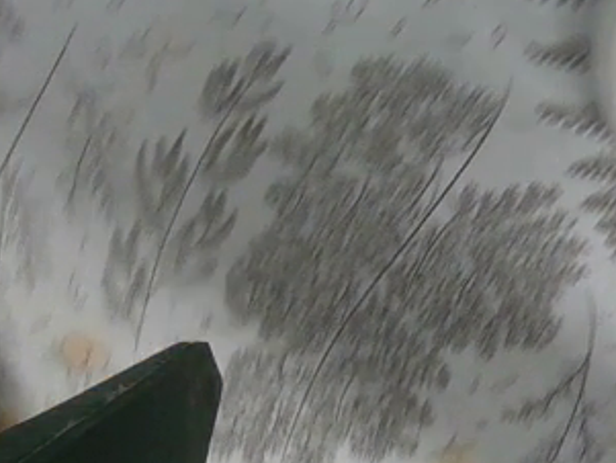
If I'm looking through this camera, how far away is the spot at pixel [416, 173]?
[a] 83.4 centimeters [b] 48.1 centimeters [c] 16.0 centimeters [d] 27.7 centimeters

d

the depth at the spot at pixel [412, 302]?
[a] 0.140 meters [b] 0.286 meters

b

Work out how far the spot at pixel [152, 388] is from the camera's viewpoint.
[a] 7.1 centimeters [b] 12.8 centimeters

b

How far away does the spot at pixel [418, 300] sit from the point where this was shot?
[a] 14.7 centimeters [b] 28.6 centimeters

b

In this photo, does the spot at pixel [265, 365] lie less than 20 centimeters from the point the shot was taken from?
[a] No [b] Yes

a

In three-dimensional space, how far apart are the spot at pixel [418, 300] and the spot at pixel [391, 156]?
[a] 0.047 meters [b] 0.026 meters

a

